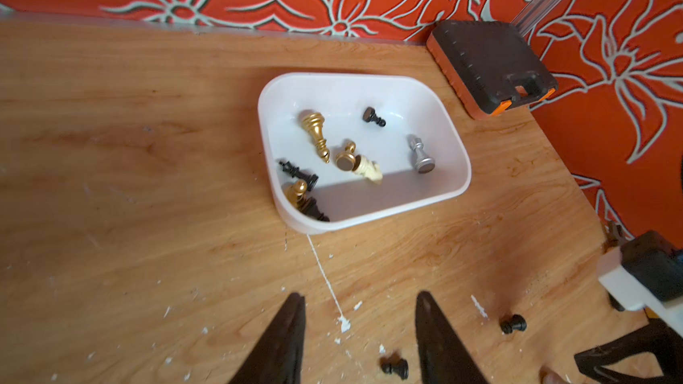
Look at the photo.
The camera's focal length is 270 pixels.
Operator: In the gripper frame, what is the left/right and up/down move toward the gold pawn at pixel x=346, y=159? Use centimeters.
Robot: left: 1.4cm; down: 6.4cm
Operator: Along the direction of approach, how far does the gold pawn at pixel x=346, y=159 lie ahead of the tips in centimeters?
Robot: approx. 22.0cm
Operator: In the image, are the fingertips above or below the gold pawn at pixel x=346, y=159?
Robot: below
